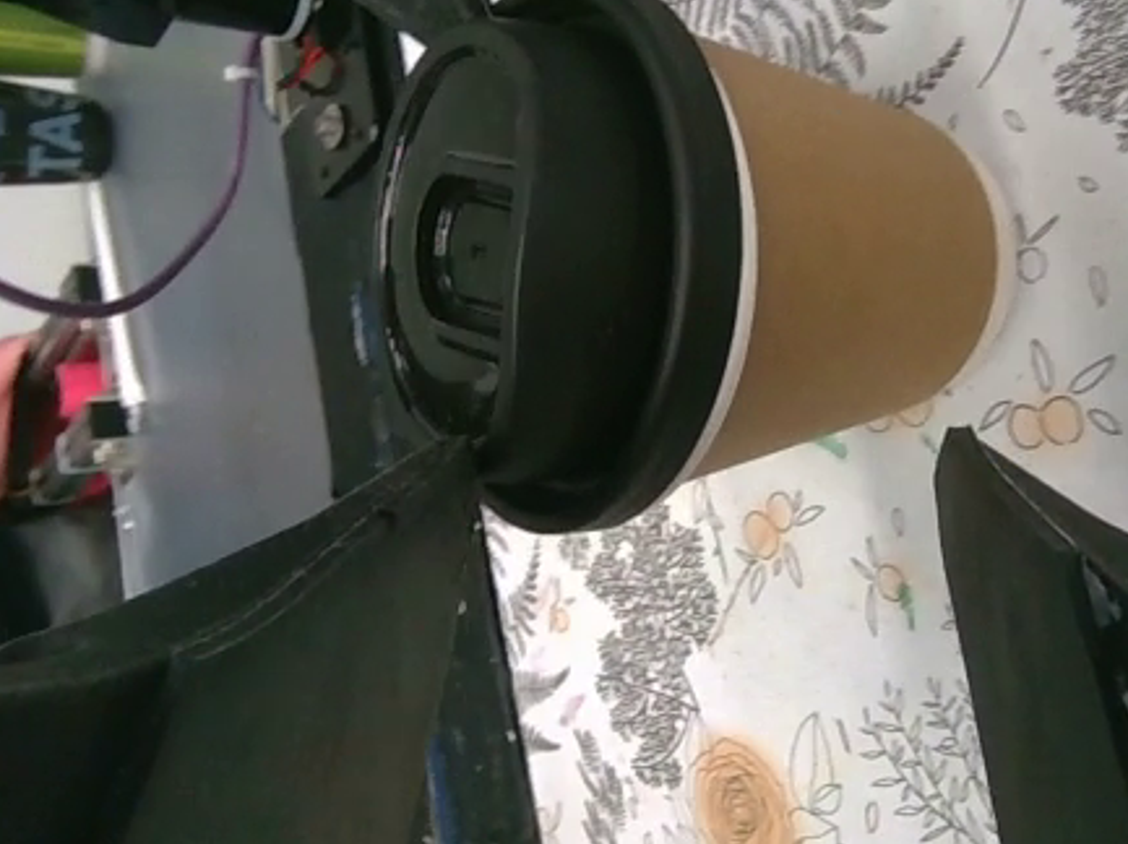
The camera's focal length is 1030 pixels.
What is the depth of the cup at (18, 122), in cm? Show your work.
Physical size ~ 7.2 cm
Endpoints: (18, 84), (18, 183)
Size in the image = 183 - 84 = 99 px
Depth = focal length * physical size / size in the image = 1030 * 7.2 / 99 = 74.9 cm
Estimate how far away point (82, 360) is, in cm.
86.2
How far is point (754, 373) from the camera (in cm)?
14.8
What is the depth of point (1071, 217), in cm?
19.9
